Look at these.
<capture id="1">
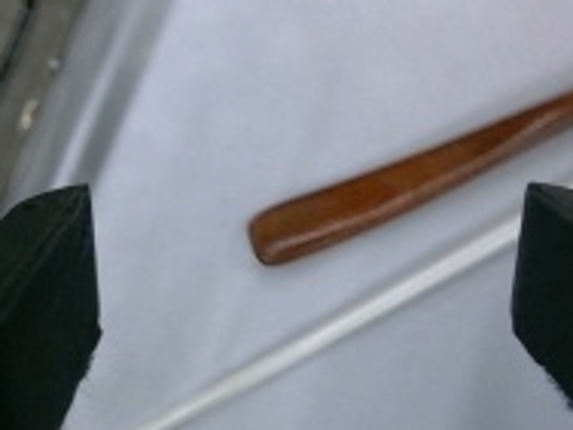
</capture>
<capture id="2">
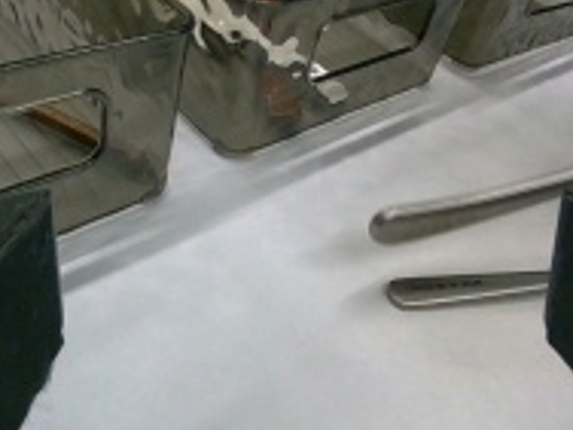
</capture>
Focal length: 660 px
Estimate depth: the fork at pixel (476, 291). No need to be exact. Approximately 26 centimetres.
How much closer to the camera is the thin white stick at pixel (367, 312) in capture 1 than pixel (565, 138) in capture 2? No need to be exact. 18 centimetres.
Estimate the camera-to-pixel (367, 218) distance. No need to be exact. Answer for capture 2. Approximately 28 centimetres.
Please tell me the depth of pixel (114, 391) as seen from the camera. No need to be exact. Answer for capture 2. Approximately 20 centimetres.
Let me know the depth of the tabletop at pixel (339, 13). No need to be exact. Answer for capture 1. Approximately 19 centimetres.
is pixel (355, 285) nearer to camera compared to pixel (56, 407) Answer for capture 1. No.
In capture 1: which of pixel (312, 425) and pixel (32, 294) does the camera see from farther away Pixel (312, 425).
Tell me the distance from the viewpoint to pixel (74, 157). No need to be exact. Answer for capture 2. Approximately 27 centimetres.
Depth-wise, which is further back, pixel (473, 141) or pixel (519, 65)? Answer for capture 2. Pixel (519, 65).
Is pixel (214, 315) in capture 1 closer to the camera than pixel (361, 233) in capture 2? Yes.
